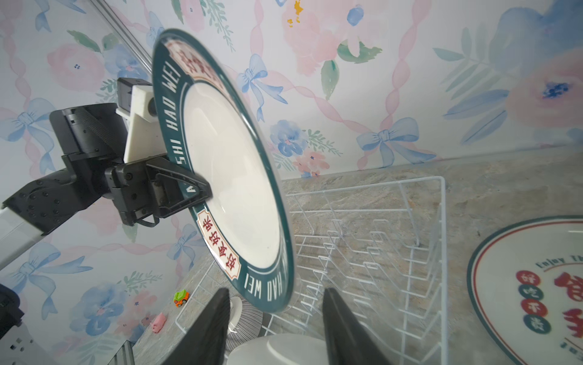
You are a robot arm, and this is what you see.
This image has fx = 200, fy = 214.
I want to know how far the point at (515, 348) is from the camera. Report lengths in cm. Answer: Roughly 20.8 centimetres.
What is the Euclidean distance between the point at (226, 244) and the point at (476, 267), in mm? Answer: They're about 320 millimetres apart.
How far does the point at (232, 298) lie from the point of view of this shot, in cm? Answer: Its depth is about 41.8 centimetres.
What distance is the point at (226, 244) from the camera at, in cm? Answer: Close to 22.0 centimetres.
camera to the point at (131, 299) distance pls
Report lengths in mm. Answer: About 727 millimetres from the camera.
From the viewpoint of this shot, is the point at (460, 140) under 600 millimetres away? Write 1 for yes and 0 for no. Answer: 1
